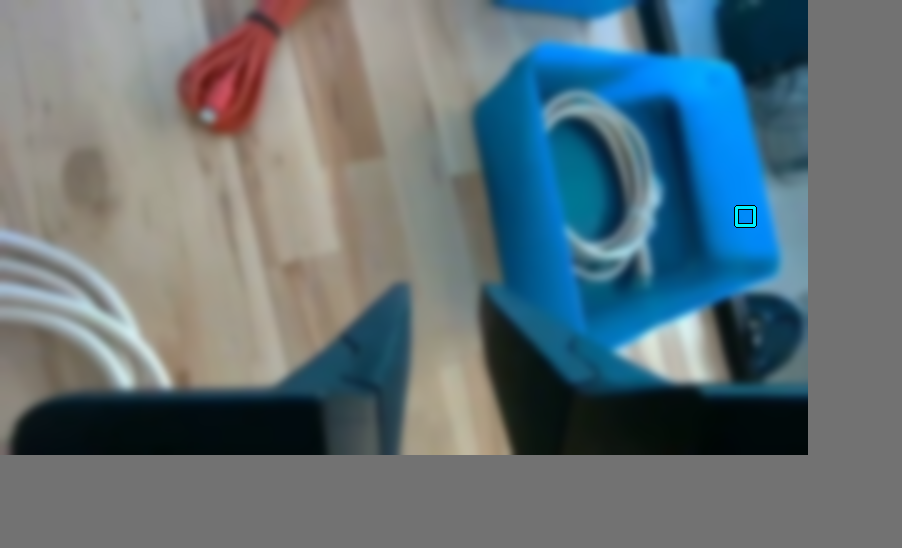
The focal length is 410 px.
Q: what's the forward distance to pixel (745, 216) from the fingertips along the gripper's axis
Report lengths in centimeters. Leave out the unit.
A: 24.1
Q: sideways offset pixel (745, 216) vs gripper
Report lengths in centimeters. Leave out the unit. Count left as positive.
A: -28.1
